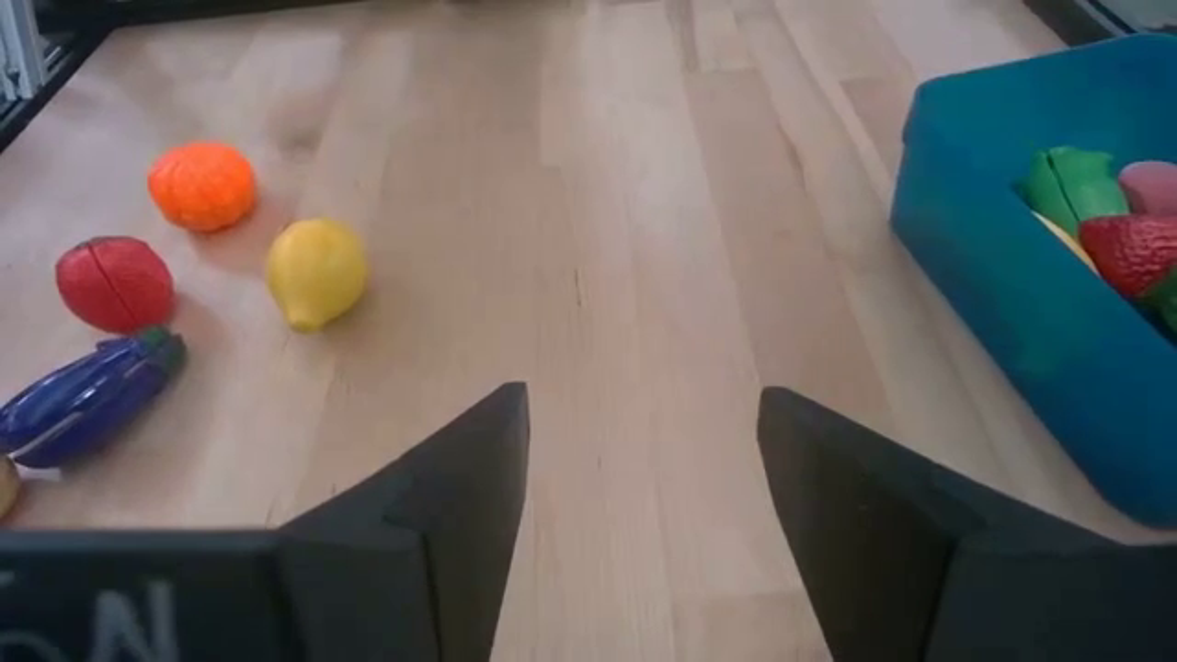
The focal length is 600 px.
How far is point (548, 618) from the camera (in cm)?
20.3
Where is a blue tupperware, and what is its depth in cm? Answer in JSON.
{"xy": [1085, 357], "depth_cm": 20.5}
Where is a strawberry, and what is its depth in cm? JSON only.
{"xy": [1130, 241], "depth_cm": 22.2}
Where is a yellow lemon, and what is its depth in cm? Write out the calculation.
Position in the image: (317, 265)
Edges: (272, 295), (362, 244)
Apparent size = √((362 - 272)² + (295 - 244)²) = 103 px
Real size ≈ 4.6 cm
Depth = focal length · real size / apparent size = 600 · 4.6 / 103 = 26.8 cm
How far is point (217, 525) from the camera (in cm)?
23.4
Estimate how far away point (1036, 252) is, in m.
0.210
